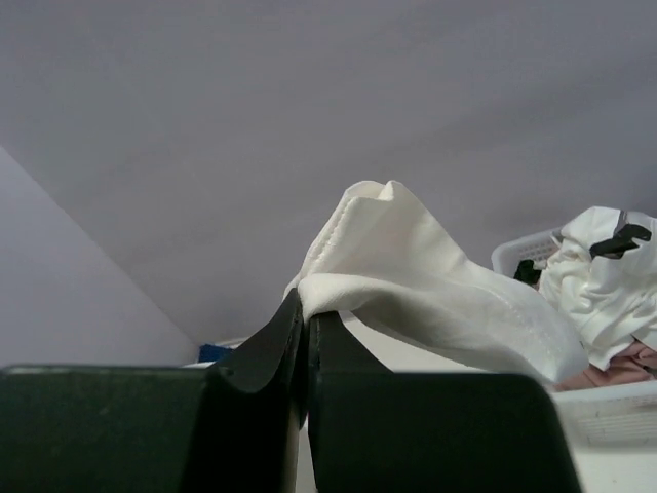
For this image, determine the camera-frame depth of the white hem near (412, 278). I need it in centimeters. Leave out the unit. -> 15.6
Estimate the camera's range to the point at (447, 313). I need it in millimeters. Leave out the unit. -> 146
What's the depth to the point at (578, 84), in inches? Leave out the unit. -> 23.6
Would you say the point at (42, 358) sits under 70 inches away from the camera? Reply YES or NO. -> YES
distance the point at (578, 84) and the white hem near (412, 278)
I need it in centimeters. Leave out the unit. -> 62.1
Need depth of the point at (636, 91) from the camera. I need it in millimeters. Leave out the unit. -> 594
